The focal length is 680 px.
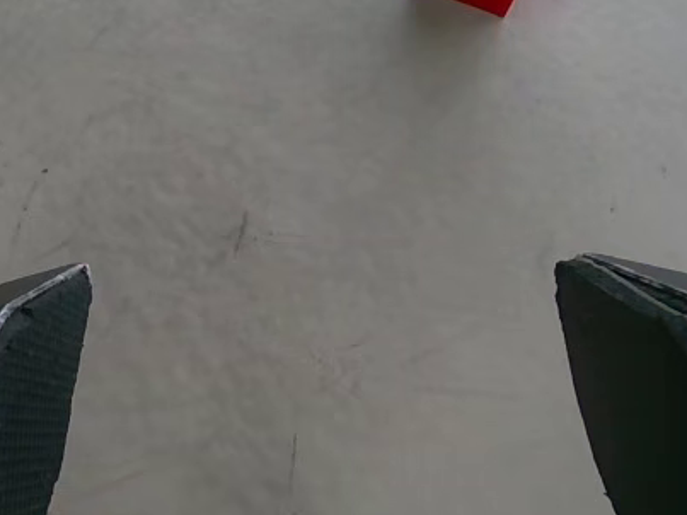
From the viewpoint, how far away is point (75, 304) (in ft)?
0.306

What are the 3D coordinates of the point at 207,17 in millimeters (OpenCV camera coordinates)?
(-37, -66, 178)

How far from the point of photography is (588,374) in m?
0.094

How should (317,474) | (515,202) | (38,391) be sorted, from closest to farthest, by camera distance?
(38,391), (317,474), (515,202)

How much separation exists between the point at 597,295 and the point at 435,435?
0.203 ft

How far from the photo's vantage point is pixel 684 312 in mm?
77

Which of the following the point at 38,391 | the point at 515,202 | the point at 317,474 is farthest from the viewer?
the point at 515,202

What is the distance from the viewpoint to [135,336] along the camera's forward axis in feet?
0.454

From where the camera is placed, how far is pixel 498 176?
0.173 meters

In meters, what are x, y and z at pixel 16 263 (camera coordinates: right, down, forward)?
(-0.072, 0.002, 0.140)

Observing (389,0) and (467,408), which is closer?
(467,408)

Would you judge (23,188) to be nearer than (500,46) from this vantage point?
Yes

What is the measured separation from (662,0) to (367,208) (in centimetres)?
12.4

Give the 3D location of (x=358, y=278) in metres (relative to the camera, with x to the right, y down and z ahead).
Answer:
(0.003, 0.005, 0.154)

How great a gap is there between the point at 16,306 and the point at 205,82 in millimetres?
107

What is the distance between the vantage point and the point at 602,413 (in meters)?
0.090

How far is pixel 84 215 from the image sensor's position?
5.80 inches

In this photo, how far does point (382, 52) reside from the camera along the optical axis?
0.602 feet

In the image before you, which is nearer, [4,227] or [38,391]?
[38,391]

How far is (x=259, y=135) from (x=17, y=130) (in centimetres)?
5.9

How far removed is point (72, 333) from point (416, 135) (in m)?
0.108

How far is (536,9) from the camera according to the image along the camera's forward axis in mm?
203

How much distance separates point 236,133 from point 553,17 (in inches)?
4.14
